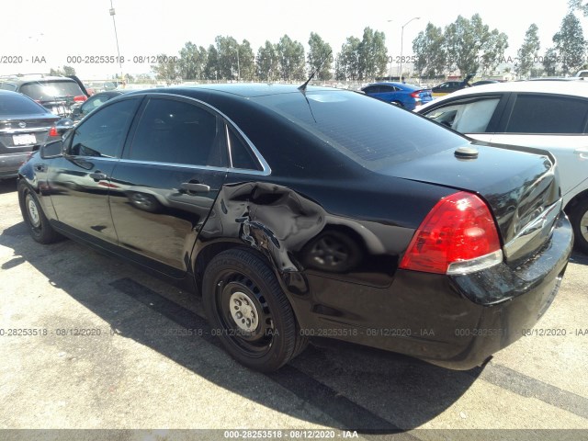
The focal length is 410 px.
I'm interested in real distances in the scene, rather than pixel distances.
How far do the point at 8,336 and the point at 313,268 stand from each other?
243 centimetres

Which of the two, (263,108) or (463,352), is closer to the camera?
(463,352)

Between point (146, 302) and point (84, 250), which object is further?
point (84, 250)

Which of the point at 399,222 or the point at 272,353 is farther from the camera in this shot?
the point at 272,353

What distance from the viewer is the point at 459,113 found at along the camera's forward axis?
15.1 ft

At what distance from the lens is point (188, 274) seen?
2709mm

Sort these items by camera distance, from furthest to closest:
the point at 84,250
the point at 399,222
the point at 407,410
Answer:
1. the point at 84,250
2. the point at 407,410
3. the point at 399,222

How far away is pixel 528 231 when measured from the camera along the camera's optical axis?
2.02m

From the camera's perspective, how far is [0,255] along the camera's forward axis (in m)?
4.37

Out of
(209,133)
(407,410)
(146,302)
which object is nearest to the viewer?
(407,410)

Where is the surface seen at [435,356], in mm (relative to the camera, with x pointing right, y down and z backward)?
(631, 611, -1820)

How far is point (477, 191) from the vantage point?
5.71ft

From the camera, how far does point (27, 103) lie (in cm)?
754

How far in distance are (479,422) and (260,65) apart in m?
79.8

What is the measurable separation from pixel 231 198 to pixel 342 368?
1.23m

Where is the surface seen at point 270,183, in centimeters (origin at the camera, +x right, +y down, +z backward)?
(-12, -20, -213)

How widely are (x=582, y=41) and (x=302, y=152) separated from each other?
257ft

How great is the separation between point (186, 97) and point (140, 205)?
82 cm

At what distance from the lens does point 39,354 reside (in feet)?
8.88

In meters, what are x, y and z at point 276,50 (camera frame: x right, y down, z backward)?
(-3.38, -32.14, -76.69)

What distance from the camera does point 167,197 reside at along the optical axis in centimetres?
265

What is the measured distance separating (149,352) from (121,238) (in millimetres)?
969

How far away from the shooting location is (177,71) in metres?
67.4
